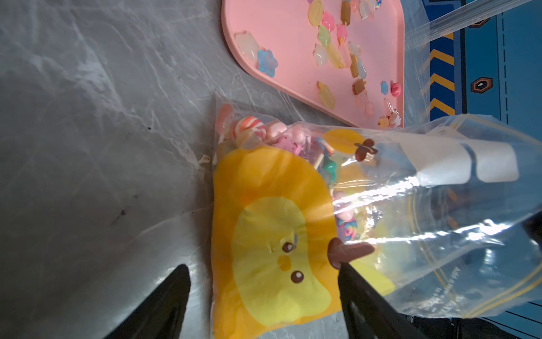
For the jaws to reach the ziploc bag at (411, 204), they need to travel 9.0 cm to the right, 1.6 cm up and 3.3 cm forward.
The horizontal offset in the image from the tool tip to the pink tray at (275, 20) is 0.9 cm to the right.
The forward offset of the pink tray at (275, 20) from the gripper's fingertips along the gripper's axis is 14.6 cm.
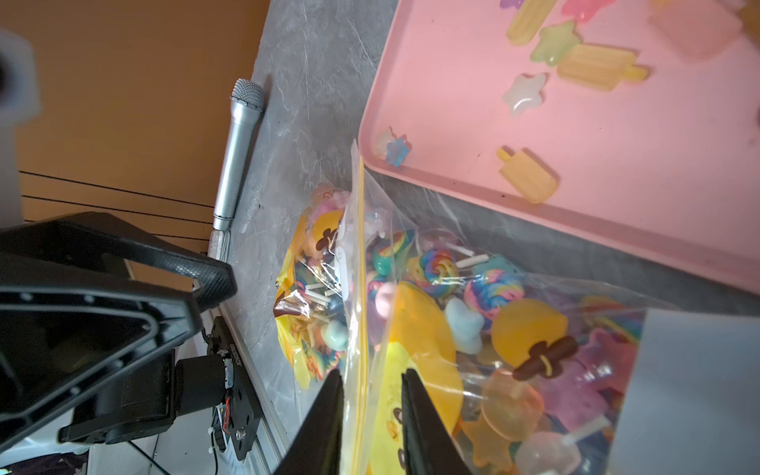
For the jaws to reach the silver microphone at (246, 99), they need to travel 19.3 cm to the left, 7.4 cm up and 38.0 cm forward.
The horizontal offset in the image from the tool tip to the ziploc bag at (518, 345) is 5.7 cm to the right.
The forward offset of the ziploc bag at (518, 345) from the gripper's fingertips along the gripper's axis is 1.3 cm.
